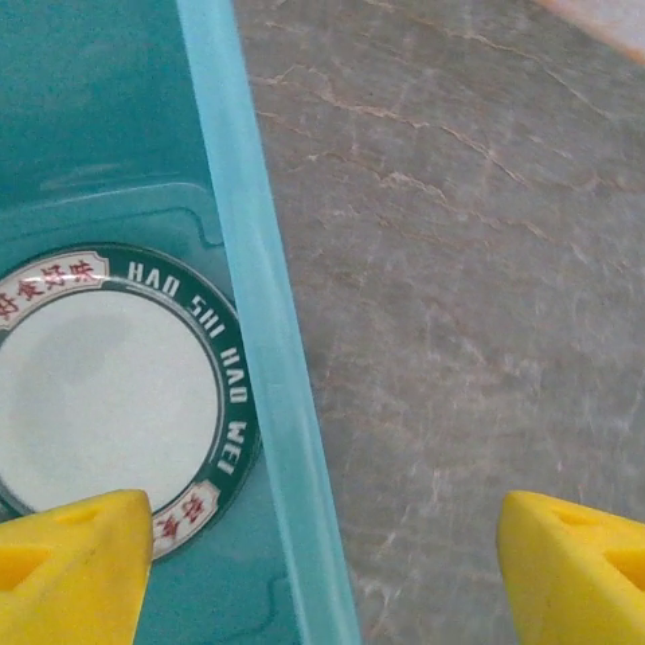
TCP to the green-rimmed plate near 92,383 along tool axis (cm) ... 17.8
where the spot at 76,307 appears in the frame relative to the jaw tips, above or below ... above
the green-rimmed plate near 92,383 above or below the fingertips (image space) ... above
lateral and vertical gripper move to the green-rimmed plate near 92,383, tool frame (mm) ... left 131, then down 88
